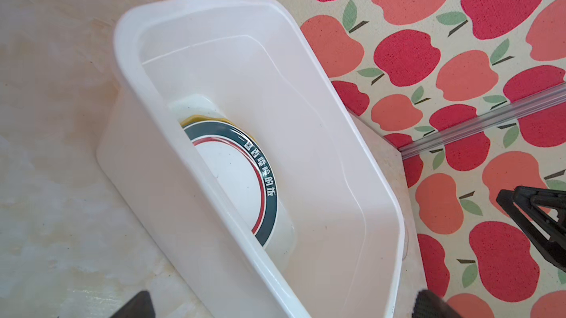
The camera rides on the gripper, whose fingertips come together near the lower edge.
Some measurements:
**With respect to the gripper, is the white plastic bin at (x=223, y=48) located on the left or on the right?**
From what I can see, left.

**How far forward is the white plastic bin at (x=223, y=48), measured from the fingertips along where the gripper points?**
275 mm ahead.

